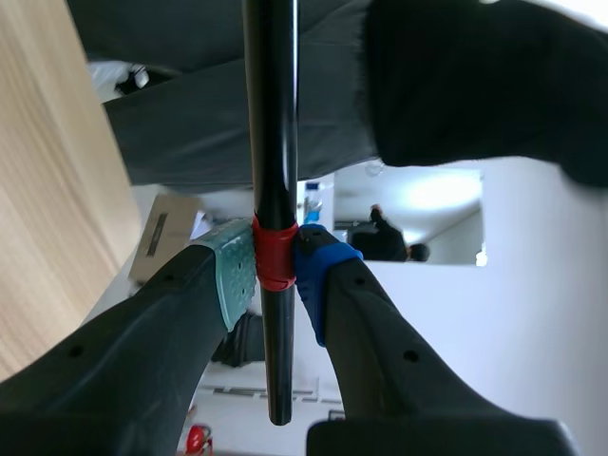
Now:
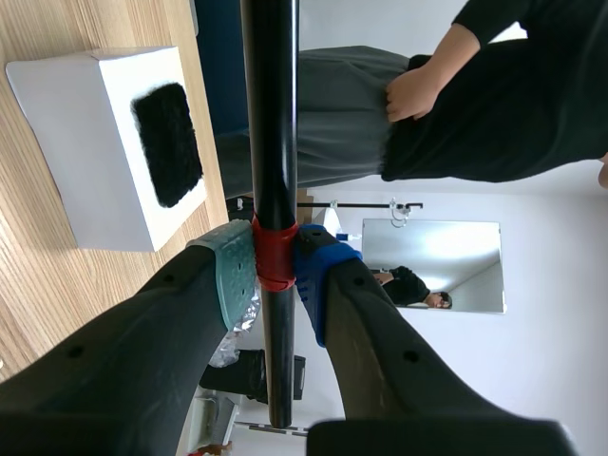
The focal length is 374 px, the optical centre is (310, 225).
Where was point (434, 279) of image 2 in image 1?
[411, 231]
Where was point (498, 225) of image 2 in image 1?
[480, 172]
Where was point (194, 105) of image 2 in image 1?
out of view
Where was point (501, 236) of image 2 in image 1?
[483, 184]
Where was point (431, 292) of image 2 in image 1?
[408, 244]
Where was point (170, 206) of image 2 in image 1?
out of view
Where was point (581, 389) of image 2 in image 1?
[556, 340]
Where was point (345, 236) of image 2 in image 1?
[315, 185]
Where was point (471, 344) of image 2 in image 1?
[448, 298]
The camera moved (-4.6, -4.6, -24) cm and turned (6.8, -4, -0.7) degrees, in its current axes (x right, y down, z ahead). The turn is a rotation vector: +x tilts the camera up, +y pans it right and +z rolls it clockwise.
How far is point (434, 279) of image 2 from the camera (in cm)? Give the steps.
Same point in image 1: (411, 231)
Lens distortion: small
Without the rotation = (411, 231) rotated by (-6.8, 4, 0.7) degrees = (440, 278)
Shift in x = 440 - 434 = 6 px, too small to triangulate
Estimated depth ≈ 259.6 cm
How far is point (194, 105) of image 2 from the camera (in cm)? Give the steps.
Same point in image 1: out of view, so can't triangulate
Estimated depth ≈ 53.7 cm
